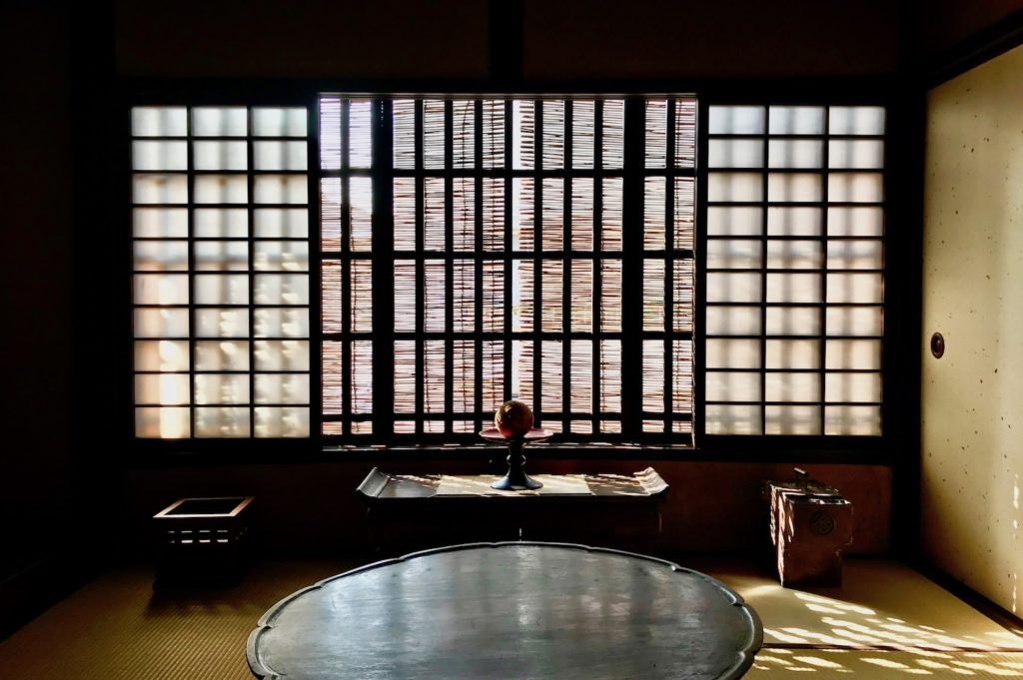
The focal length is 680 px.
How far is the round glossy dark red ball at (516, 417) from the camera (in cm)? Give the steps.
Opposite edges: (513, 399), (513, 438)
Actual span ≈ 21.1 cm
Span in the image = 438 - 399 = 39 px
Distance = focal length · actual span / span in the image = 680 · 21.1 / 39 = 367.9 cm
